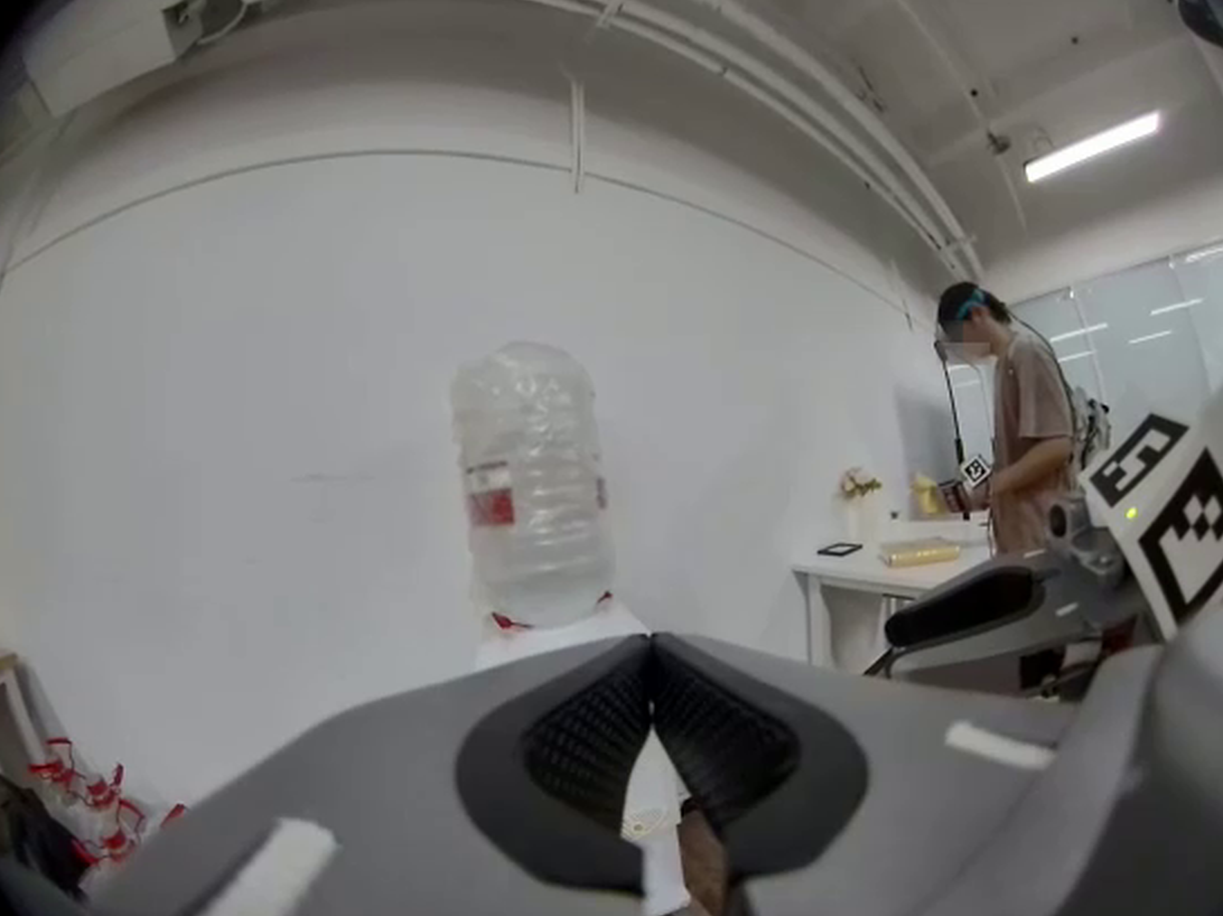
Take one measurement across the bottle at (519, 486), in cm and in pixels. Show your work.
Actual size ≈ 23.7 cm
Edges: (464, 494), (601, 476)
Apparent size = √((601 − 464)² + (494 − 476)²) = 138 px
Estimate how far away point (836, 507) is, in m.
1.240
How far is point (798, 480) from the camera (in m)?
1.146
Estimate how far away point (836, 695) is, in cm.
6.3
